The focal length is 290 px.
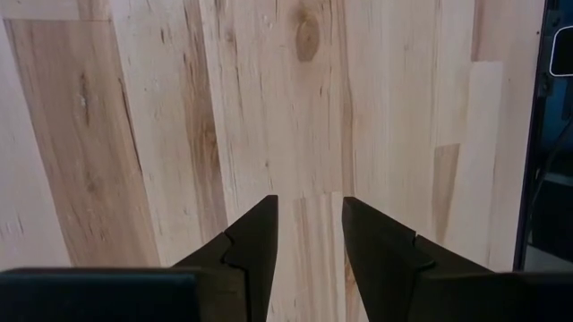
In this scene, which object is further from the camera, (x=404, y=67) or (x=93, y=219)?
(x=404, y=67)

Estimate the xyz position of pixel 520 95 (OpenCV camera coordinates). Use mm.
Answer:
(225, -67, 278)

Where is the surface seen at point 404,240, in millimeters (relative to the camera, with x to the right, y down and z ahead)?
(28, 19, 71)

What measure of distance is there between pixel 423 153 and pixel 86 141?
24.0 centimetres

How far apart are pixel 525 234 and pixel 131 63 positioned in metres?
0.41

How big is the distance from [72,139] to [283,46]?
13.1cm

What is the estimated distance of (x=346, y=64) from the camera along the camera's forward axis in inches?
7.97

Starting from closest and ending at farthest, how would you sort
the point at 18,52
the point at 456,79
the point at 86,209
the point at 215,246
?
the point at 215,246 < the point at 18,52 < the point at 86,209 < the point at 456,79

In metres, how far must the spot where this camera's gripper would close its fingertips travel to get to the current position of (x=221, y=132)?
0.09

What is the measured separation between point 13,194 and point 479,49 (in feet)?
1.12

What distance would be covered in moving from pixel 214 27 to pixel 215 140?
0.216 ft

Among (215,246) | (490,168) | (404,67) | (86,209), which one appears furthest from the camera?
(490,168)

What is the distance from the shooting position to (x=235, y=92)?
0.584ft

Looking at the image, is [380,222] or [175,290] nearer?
[175,290]

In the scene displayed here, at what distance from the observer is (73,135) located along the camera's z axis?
15.0 centimetres

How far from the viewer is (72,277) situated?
0.113 feet

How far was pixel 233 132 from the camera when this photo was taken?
7.14 inches

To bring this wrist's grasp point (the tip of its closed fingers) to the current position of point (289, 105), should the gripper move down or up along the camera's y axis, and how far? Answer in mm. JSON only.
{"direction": "up", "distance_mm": 58}

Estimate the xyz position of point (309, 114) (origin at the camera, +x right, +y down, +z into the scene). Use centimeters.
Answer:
(1.4, -3.4, 19.9)

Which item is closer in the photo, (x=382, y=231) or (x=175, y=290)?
(x=175, y=290)

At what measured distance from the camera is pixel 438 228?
0.27 m

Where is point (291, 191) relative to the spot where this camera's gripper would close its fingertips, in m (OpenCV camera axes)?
(-0.008, 0.000, 0.094)

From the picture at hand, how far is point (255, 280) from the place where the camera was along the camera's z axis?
0.06 m

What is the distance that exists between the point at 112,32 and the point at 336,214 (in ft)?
0.59

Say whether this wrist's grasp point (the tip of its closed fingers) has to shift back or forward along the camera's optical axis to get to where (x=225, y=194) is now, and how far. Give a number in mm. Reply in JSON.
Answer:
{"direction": "forward", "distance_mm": 77}

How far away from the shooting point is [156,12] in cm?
15.5

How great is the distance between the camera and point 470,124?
259 millimetres
